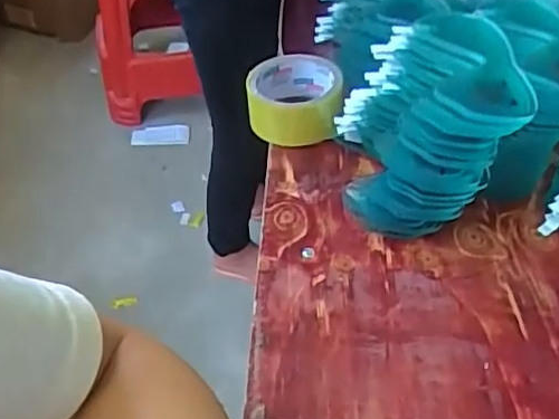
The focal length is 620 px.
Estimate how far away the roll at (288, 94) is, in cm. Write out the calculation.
Edge pixels: (246, 98), (343, 98)
True size ≈ 9.5 cm
Size in pixels = 343 - 246 = 97 px
Depth = focal length · true size / size in pixels = 620 · 9.5 / 97 = 60.7 cm
